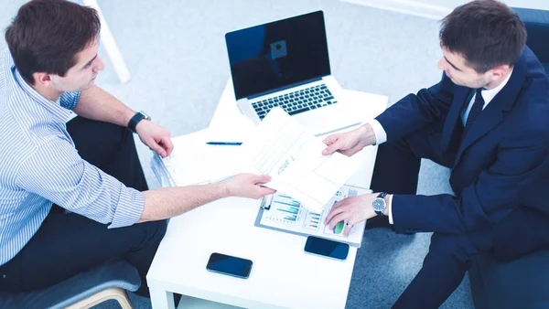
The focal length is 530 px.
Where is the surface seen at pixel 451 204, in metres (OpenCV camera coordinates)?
(0.57, 0.16, 1.73)

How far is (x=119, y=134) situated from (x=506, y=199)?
140cm

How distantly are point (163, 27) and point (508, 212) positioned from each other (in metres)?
2.45

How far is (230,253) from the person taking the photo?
1.68 metres

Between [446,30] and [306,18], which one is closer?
[446,30]

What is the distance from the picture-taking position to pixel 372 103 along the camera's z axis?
2.12 m

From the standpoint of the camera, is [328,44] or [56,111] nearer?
[56,111]

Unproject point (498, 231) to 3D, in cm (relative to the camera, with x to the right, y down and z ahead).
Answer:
(76, 26, 182)

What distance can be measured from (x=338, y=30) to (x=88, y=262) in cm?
224

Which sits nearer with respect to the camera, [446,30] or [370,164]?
[446,30]

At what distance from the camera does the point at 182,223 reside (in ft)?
5.77

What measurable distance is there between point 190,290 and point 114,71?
182cm

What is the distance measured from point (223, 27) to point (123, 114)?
1.51 meters

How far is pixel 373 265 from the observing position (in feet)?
7.61

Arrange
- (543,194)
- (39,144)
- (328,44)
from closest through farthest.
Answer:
(39,144)
(543,194)
(328,44)

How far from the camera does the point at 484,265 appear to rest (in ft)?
6.39

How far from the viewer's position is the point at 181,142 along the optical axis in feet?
6.41

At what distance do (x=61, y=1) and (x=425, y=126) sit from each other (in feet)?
4.52

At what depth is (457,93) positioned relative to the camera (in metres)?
1.86

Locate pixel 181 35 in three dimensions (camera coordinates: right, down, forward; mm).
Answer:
(-588, -755, 3377)

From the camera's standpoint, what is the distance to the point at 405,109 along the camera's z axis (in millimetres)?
2023

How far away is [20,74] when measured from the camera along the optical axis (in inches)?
64.2

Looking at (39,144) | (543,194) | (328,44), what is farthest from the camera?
(328,44)
